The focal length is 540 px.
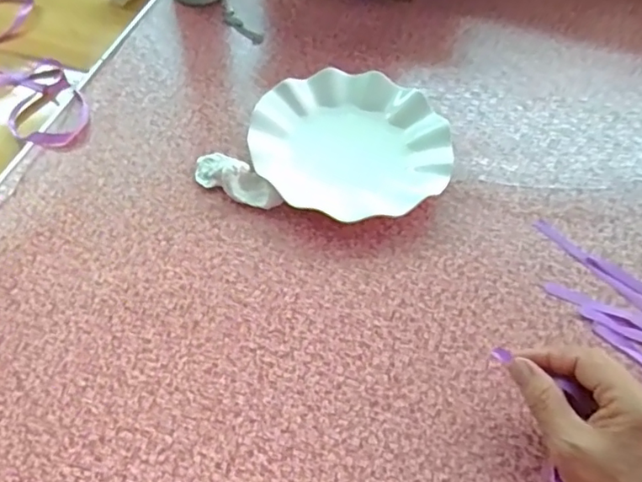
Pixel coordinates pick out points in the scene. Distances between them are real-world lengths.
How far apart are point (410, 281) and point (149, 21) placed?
43.2cm

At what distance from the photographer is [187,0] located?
0.63 metres

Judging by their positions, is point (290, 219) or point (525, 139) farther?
point (525, 139)

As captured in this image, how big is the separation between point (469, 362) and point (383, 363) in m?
0.07

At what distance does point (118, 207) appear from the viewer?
0.47 meters

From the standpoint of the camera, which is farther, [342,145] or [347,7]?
[347,7]

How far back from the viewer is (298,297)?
43.6cm

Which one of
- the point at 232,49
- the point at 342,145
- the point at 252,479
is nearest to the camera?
the point at 252,479

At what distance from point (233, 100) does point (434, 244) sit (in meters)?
0.25

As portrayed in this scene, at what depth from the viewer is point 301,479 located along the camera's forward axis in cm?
35.9

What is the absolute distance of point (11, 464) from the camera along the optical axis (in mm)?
349

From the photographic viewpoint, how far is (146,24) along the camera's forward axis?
61.8cm

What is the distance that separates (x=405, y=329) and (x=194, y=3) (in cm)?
46.0

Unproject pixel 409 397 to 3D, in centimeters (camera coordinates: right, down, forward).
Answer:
(6.3, 11.3, 39.6)

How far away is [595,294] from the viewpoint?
1.504 ft

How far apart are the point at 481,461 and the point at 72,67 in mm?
580

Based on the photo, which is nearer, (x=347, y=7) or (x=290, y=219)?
(x=290, y=219)

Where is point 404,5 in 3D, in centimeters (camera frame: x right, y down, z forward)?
(10.2, -28.9, 67.5)

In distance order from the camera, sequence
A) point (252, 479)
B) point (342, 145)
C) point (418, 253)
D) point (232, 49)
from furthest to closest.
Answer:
point (232, 49) → point (342, 145) → point (418, 253) → point (252, 479)

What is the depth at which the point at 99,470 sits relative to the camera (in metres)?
0.35

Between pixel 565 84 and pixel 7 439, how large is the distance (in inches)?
24.43

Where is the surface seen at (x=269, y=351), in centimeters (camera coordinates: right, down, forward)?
(-3.9, 8.3, 40.8)

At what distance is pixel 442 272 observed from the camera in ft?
1.51
